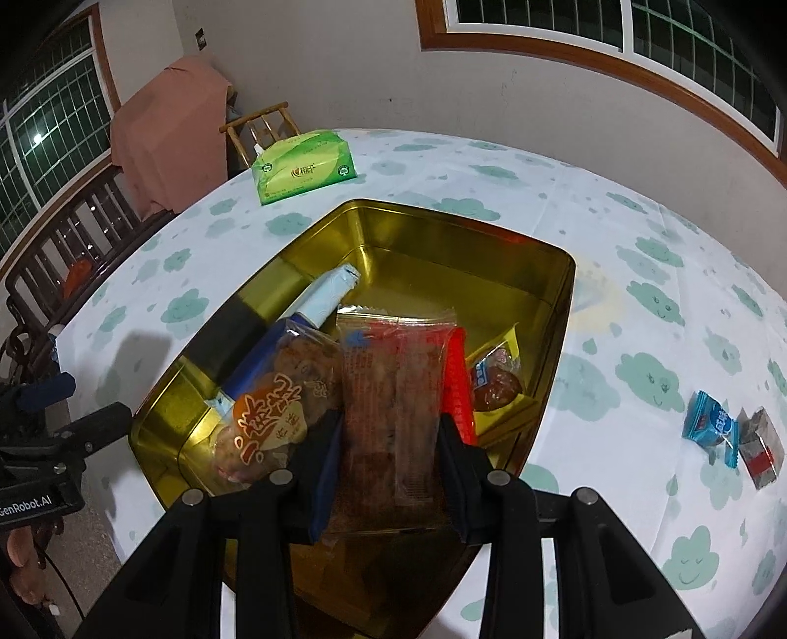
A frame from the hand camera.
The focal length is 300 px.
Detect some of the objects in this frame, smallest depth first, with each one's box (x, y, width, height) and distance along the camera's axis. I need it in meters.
1. yellow candy packet: [466, 324, 73, 122], 0.130 m
2. gold metal tray: [130, 200, 445, 439], 0.231 m
3. green tissue pack: [251, 130, 106, 75], 0.324 m
4. wooden chair: [219, 102, 82, 66], 1.105 m

